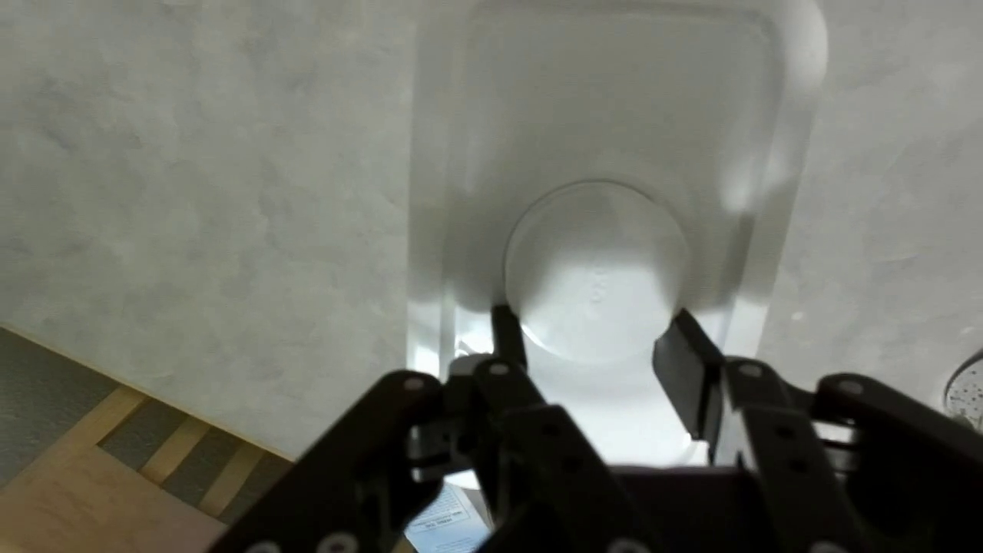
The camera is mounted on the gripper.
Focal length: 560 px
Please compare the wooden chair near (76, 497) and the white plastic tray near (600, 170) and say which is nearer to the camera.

The white plastic tray

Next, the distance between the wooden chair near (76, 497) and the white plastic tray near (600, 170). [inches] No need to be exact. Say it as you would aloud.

Twenty-one inches

